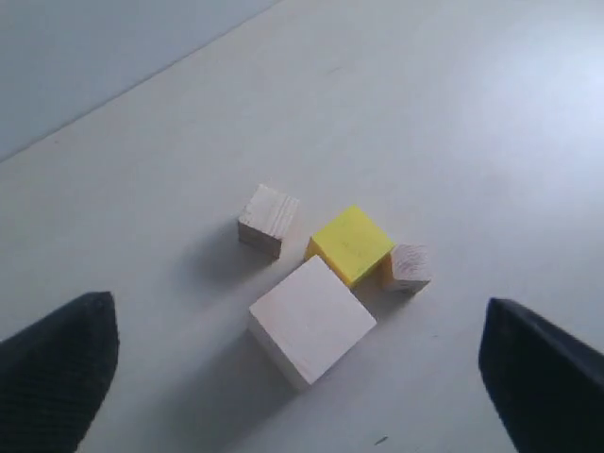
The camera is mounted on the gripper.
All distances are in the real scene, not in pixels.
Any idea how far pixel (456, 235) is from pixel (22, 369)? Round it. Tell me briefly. I'd say 20 inches.
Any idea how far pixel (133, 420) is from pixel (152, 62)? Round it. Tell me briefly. I'd say 16 inches.
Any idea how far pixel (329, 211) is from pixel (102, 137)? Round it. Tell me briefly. I'd say 11 inches.
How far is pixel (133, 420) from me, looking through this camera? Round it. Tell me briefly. That's 16 inches.
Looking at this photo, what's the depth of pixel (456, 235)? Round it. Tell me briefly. Around 21 inches.
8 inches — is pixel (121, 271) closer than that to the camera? no
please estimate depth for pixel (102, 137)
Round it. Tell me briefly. I'd estimate 21 inches.
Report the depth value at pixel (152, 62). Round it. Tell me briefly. The depth is 23 inches.
